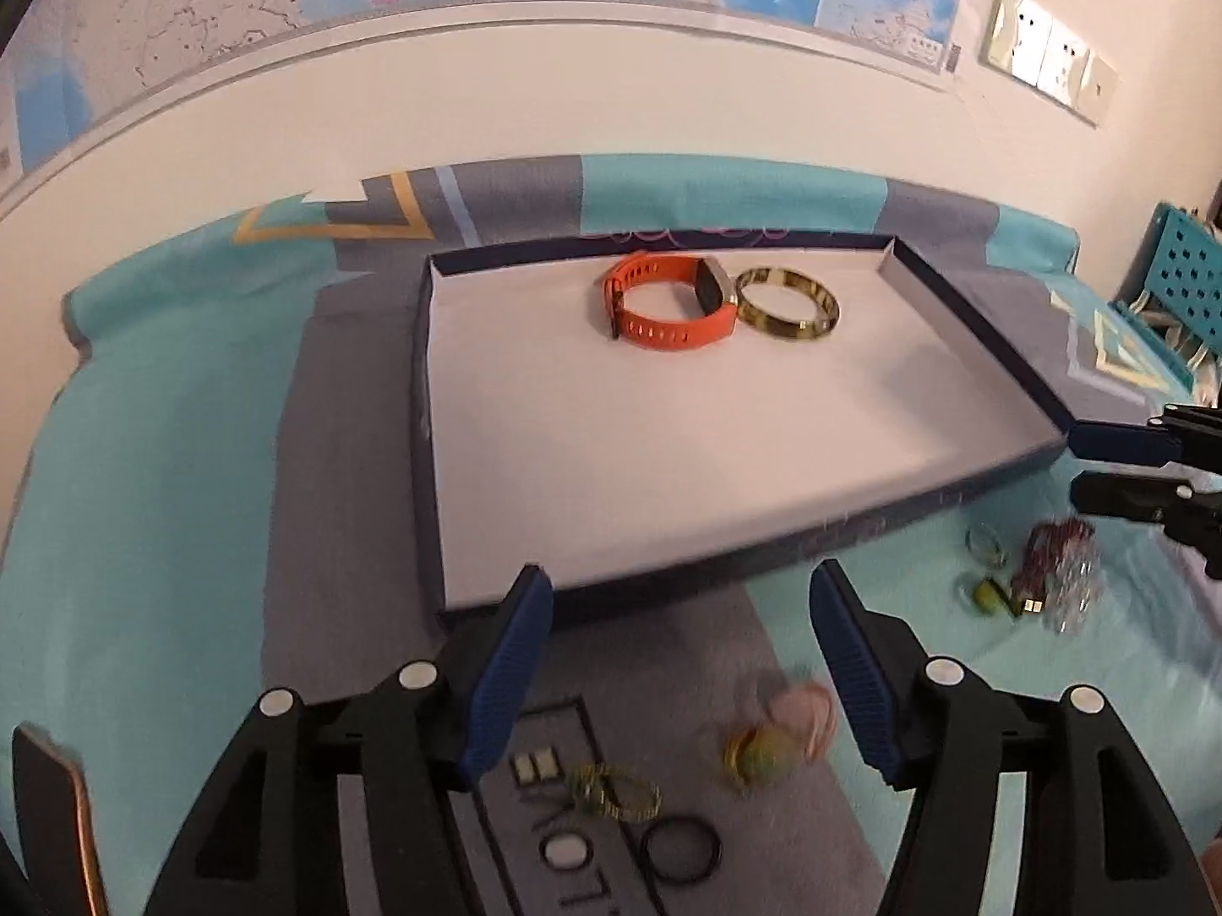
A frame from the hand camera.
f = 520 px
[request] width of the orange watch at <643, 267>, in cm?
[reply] ~6.2 centimeters
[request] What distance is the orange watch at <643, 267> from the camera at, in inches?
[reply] ~10.4 inches
